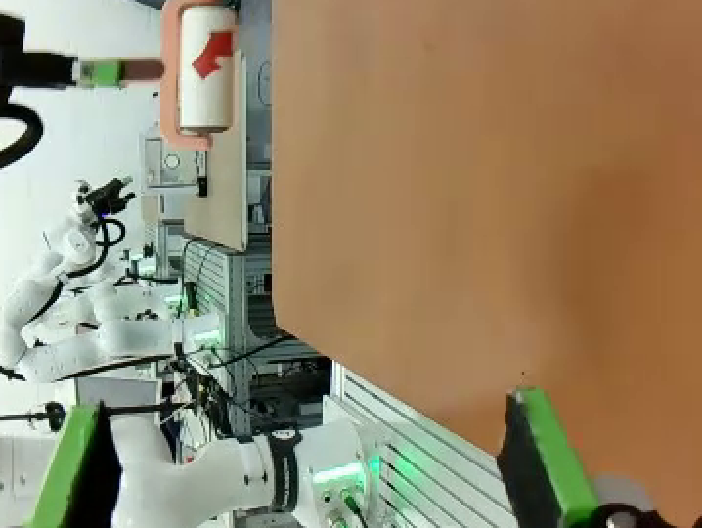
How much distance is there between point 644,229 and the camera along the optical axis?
0.435 meters

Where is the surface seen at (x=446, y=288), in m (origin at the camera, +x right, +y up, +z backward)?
(0.092, -0.024, -0.676)

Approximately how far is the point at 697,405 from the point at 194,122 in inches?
17.99

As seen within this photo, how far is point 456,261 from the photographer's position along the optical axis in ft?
2.166

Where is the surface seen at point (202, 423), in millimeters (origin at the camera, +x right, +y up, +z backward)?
(-539, -585, -2505)

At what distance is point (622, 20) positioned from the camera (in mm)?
441

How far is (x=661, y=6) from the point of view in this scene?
40.5 cm

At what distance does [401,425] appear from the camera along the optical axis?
0.969 metres

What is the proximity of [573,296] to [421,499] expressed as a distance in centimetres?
50.0

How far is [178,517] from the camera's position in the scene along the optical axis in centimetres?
94.8

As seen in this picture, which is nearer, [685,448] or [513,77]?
[685,448]

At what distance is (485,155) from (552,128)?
0.309 ft

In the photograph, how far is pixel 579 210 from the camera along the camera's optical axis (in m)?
0.497

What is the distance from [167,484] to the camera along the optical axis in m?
0.948

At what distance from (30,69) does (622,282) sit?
0.530 meters

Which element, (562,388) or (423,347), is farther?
(423,347)

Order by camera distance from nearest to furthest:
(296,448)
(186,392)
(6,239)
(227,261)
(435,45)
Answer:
(435,45) < (296,448) < (227,261) < (186,392) < (6,239)

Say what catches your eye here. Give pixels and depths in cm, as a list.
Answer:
- worktop [628,149]: 44.6 cm
